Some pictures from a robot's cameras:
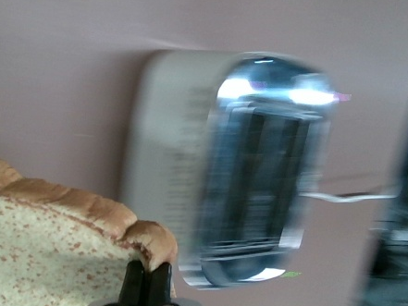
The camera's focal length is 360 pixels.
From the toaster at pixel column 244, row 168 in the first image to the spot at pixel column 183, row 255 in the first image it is 104 mm.
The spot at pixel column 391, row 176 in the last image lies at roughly 883 mm from the camera.
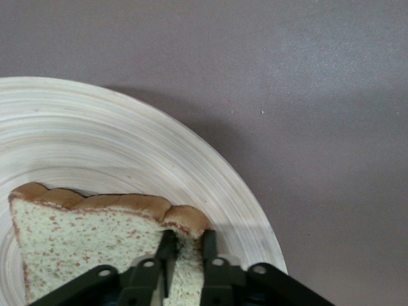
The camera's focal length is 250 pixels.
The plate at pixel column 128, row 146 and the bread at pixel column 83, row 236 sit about 64 mm from each other.
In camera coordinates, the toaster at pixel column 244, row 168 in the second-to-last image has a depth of 363 mm.
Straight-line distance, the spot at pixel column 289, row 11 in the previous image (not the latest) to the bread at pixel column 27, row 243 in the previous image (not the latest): 528 mm.
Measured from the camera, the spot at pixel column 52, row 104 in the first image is 399 mm away.
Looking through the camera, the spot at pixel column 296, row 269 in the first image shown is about 767 mm away.
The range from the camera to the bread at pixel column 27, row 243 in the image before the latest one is 160 mm.
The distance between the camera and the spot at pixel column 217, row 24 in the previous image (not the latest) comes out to 497 mm.
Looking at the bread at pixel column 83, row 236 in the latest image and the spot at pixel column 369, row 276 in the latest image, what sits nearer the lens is the bread at pixel column 83, row 236 in the latest image.
